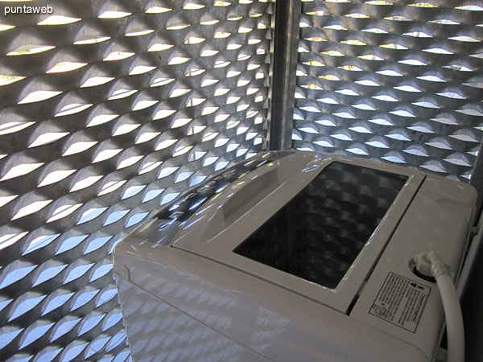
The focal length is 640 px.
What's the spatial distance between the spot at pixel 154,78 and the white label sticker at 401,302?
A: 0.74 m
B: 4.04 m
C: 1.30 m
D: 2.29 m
A: 0.74 m
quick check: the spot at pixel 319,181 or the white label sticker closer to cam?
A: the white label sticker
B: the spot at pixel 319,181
A: the white label sticker
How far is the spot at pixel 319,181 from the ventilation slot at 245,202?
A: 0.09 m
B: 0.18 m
B: 0.18 m
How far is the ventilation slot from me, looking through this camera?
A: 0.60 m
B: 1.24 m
B: 1.24 m
